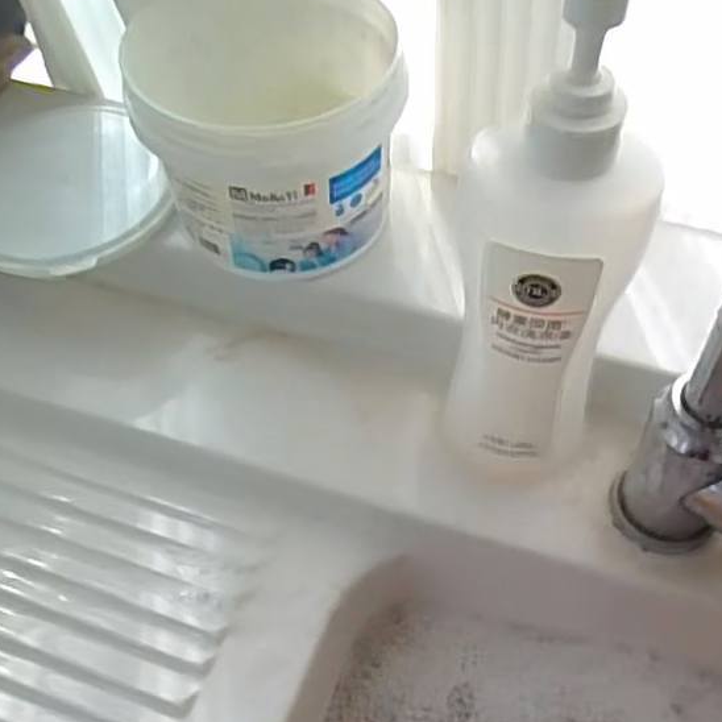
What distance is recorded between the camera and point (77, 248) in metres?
0.44

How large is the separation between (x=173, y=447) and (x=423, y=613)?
14.8 cm

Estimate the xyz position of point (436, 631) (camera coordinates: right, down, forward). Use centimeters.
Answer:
(3.7, 13.3, 41.7)

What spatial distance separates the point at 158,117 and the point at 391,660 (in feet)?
0.88

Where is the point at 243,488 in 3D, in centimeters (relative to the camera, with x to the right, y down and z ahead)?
(-5.7, 6.1, 41.4)

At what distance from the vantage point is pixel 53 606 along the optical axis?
1.251ft

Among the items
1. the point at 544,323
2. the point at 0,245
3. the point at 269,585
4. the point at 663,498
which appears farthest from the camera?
the point at 0,245

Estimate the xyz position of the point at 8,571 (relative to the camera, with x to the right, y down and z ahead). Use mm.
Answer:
(-158, 94, 388)

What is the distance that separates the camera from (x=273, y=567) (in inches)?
15.72

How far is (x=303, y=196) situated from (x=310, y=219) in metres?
0.01

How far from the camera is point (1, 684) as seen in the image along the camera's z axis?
0.36 meters

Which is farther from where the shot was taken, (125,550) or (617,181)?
(125,550)

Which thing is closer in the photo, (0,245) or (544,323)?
(544,323)

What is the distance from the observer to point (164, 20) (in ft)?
1.43

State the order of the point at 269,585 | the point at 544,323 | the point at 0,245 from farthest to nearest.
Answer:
the point at 0,245, the point at 269,585, the point at 544,323

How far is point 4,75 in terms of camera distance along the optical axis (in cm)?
53.2

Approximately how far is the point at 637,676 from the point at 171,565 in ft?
0.71

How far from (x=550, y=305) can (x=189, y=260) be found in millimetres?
227

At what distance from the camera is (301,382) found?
1.457 feet

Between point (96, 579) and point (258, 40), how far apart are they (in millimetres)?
275

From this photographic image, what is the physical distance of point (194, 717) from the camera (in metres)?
0.36

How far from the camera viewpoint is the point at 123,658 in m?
0.37

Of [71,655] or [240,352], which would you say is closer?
[71,655]
